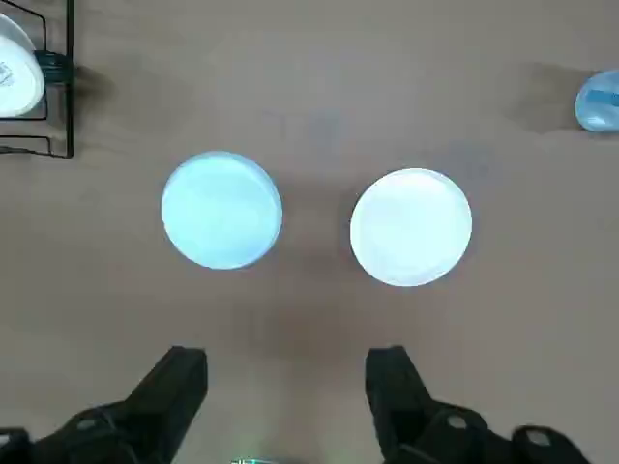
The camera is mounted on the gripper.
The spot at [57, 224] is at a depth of 56.6 centimeters.
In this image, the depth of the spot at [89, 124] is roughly 52.8 centimeters.
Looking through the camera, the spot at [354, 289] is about 60.5 centimeters away.
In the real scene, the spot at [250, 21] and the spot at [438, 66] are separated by 26.2 centimeters, point to point.
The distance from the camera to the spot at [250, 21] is 49.6 centimeters.
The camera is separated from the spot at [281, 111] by 52.8 centimeters.
